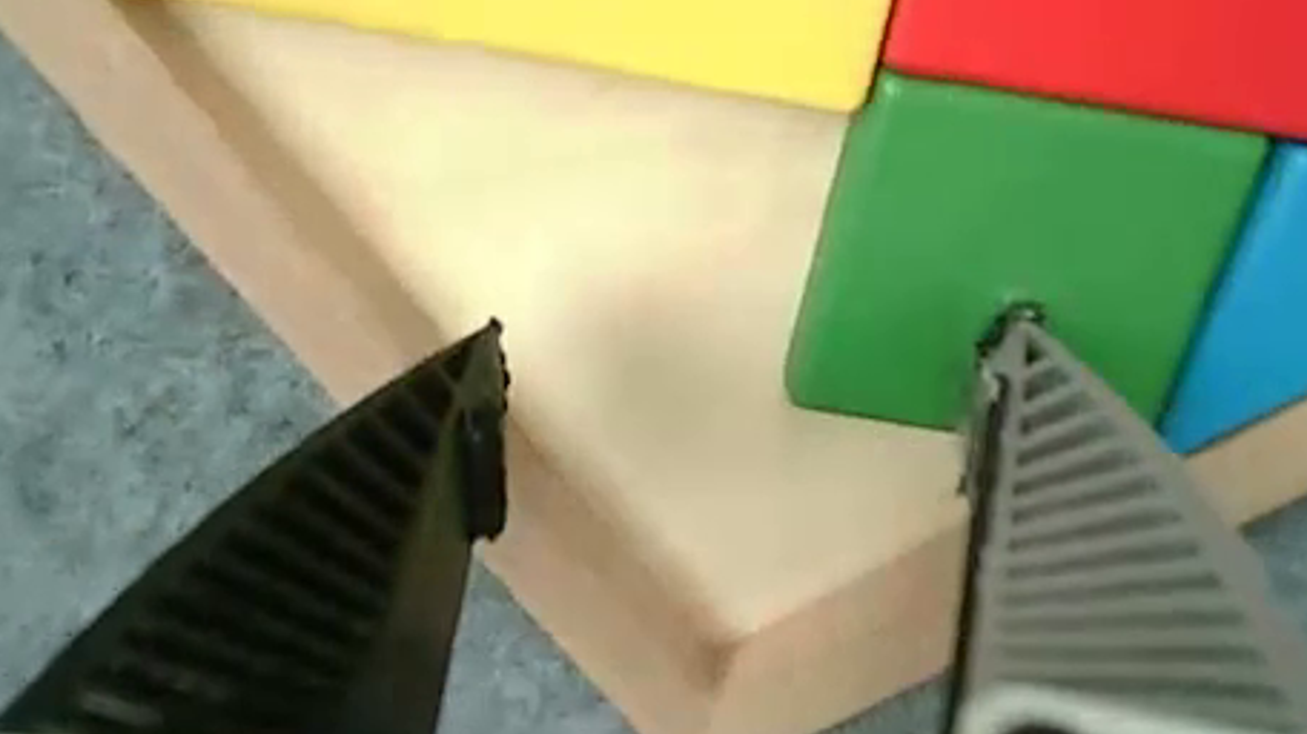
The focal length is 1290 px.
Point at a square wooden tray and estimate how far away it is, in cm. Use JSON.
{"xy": [738, 557], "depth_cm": 14.3}
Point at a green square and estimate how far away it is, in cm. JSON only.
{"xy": [981, 199], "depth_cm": 11.7}
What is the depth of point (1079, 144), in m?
0.115
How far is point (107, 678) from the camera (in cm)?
8.3
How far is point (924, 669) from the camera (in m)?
0.140
